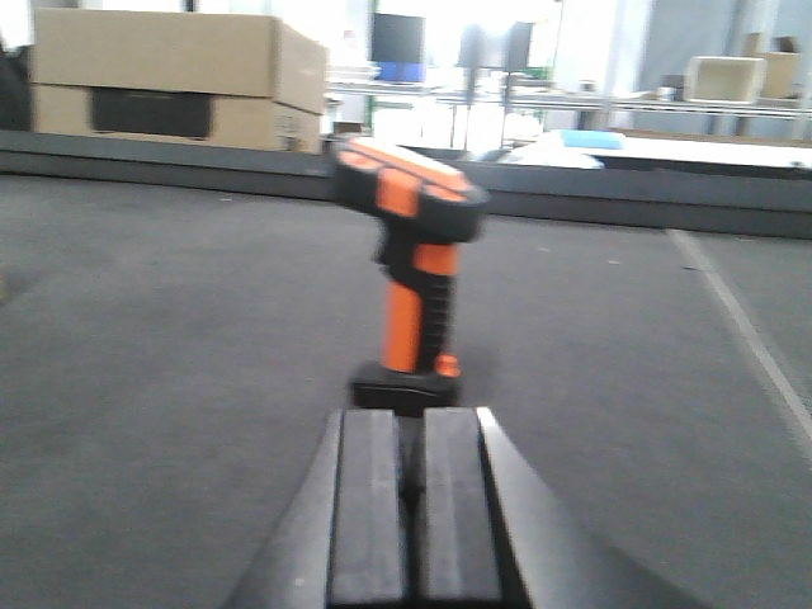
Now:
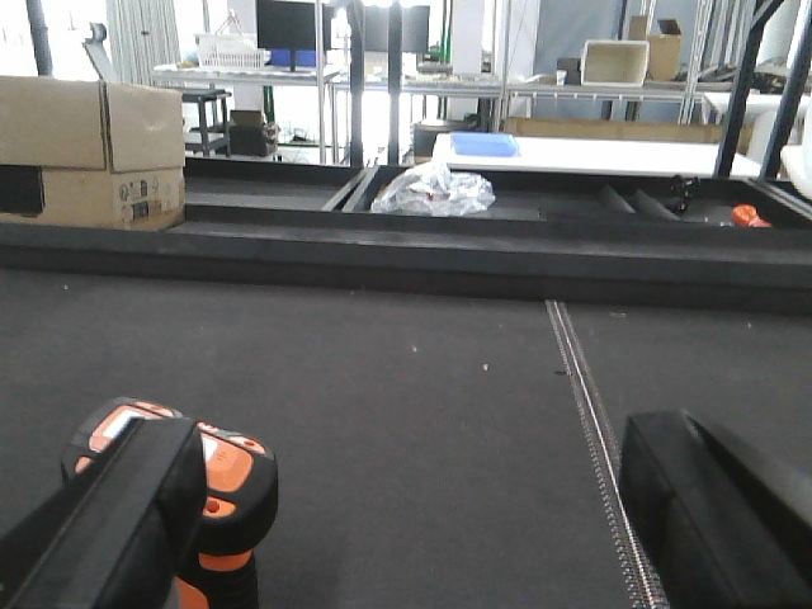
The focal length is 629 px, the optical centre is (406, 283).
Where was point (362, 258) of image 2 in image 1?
[490, 182]
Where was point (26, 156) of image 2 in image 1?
[202, 84]
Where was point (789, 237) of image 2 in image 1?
out of view
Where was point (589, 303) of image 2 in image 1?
[713, 232]
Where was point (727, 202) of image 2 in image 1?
out of view
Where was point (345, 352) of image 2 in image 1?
[479, 246]
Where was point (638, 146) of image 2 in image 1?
[751, 147]
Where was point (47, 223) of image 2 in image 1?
[213, 145]
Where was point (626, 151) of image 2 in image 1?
[738, 150]
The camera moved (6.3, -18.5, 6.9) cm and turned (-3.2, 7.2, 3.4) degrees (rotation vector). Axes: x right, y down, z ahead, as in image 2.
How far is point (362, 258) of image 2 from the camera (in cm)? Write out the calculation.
Same point in image 1: (490, 182)
Lens distortion: small
Corrected for the turn = (490, 182) rotated by (3.2, -7.2, -3.4) degrees = (404, 144)
Disparity in y = 144 - 258 = -114 px
Pixels from centre = 144 - 283 = -139 px
Depth = (focal length * move down - pixels from centre * move ahead) / disparity = (629 * (-18.5) - (-139) * 6.9) / (-114) = (-11636.5 - (-959.1)) / (-114) = -10677.4 / (-114) = 93.7 cm
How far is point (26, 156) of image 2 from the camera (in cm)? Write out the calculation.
Same point in image 1: (202, 84)
Lens distortion: small
Corrected for the turn = (202, 84) rotated by (3.2, -7.2, -3.4) degrees = (92, 49)
Disparity in y = 49 - 156 = -107 px
Pixels from centre = 49 - 283 = -234 px
Depth = (focal length * move down - pixels from centre * move ahead) / disparity = (629 * (-18.5) - (-234) * 6.9) / (-107) = (-11636.5 - (-1614.6)) / (-107) = -10021.9 / (-107) = 93.7 cm
